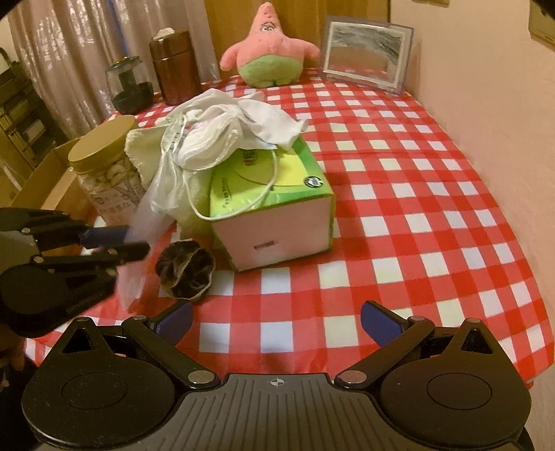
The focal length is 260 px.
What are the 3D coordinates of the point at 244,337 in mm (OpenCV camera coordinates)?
(-29, 85, 215)

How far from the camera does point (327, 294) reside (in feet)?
0.763

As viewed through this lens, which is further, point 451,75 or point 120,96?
point 120,96

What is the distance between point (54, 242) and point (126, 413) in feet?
0.648

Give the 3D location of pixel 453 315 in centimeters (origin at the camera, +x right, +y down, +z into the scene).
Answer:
(16.9, 7.2, 19.9)

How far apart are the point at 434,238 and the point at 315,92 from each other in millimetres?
432

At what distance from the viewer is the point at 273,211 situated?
0.197 metres

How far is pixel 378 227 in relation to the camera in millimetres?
273

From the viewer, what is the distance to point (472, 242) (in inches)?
9.57

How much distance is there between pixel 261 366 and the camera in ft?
0.649

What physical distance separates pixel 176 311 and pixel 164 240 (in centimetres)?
20.0

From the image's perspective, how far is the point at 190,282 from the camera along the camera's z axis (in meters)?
0.234

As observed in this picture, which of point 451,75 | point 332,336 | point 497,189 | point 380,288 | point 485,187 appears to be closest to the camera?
point 332,336

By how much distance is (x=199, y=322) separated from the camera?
8.97 inches

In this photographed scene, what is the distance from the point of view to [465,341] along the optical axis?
0.070 meters

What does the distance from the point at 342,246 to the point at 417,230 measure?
94 millimetres

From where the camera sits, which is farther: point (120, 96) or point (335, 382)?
point (120, 96)

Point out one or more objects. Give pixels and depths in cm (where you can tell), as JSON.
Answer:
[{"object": "brown canister", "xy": [174, 66], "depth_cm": 50.5}, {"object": "pink star plush", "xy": [268, 52], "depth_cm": 48.3}, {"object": "white face mask", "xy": [211, 146], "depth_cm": 17.4}, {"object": "dark glass jar", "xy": [129, 82]}, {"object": "red-and-white checked tablecloth", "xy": [399, 208], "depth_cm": 28.6}, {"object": "green tissue box", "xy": [273, 194], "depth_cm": 19.6}]
